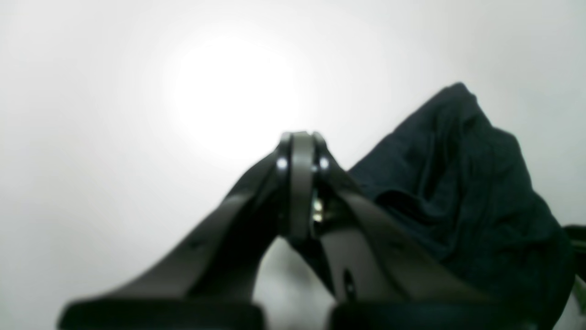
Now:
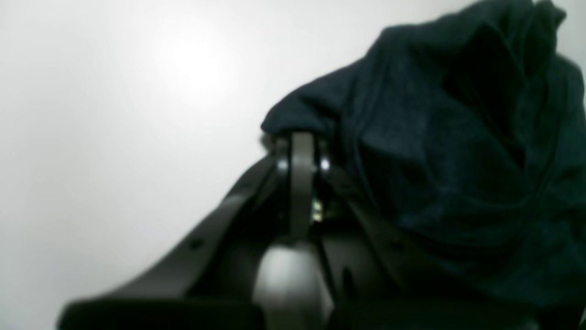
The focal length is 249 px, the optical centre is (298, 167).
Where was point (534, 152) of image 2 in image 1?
[474, 196]
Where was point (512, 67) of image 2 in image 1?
[444, 145]
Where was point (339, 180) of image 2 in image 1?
on the gripper
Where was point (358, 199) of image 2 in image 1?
on the gripper
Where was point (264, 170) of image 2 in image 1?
on the gripper
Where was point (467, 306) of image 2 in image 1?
on the gripper
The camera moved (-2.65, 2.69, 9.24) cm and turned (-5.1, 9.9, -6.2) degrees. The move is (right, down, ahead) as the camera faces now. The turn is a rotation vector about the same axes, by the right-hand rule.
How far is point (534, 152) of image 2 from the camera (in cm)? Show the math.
Same point in image 1: (474, 196)
Lens distortion: small
Without the rotation = (474, 196) rotated by (5.1, -9.9, 6.2) degrees = (412, 187)
Disparity in x = 412 - 534 = -122 px
Pixels from centre = 412 - 298 = 114 px
Depth = (focal length · move right - pixels from centre · move ahead) / disparity = (249 · (-2.65) - 114 · 9.24) / (-122) = (-659.85 - 1053.36) / (-122) = -1713.21 / (-122) = 14.0 cm
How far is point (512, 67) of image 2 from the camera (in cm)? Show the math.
Same point in image 1: (444, 145)
Lens distortion: small
Without the rotation = (444, 145) rotated by (5.1, -9.9, 6.2) degrees = (395, 138)
Disparity in x = 395 - 512 = -117 px
Pixels from centre = 395 - 298 = 97 px
Depth = (focal length · move right - pixels from centre · move ahead) / disparity = (249 · (-2.65) - 97 · 9.24) / (-117) = (-659.85 - 896.28) / (-117) = -1556.13 / (-117) = 13.3 cm
